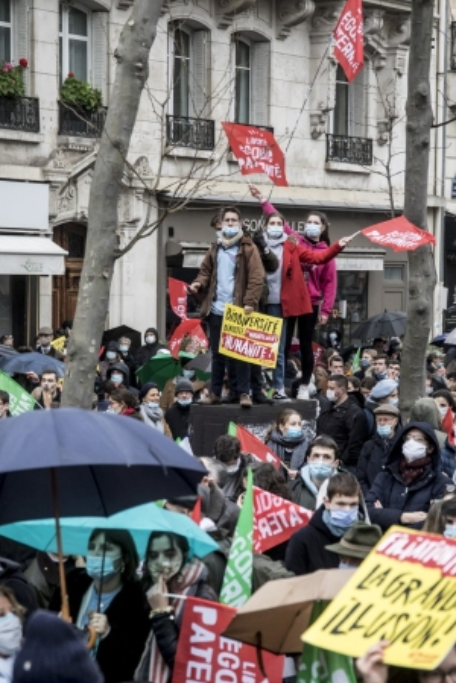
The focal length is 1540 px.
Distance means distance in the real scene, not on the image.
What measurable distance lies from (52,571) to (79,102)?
17.8 meters

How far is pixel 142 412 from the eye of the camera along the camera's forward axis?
13.3 m

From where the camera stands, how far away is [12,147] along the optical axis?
2328 cm

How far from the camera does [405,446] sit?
928 centimetres

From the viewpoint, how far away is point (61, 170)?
23.8m

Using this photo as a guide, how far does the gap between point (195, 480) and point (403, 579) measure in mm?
1831

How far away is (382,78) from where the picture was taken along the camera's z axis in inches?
1213

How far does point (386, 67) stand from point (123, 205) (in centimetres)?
829

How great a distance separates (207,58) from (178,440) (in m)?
16.0

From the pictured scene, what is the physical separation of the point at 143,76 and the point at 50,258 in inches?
462

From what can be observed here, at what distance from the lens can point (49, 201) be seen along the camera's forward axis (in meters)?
23.8

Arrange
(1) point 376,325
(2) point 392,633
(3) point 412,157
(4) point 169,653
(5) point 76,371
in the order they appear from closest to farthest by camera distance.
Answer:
(2) point 392,633 < (4) point 169,653 < (5) point 76,371 < (3) point 412,157 < (1) point 376,325

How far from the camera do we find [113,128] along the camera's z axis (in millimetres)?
11372

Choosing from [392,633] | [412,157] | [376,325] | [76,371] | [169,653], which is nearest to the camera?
[392,633]

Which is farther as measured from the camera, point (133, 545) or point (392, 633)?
point (133, 545)

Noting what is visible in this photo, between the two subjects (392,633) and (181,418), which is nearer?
(392,633)

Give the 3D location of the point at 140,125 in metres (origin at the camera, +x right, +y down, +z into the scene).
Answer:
(-1.43, -3.54, 25.18)

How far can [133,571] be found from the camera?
6204 mm

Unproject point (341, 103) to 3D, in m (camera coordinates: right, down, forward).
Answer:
(2.23, -4.68, 30.25)

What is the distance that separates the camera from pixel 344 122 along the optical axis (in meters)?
30.4

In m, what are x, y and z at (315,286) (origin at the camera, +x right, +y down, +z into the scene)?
(0.77, -0.49, 13.52)

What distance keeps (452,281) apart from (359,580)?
4043cm

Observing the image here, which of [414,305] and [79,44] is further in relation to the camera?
[79,44]
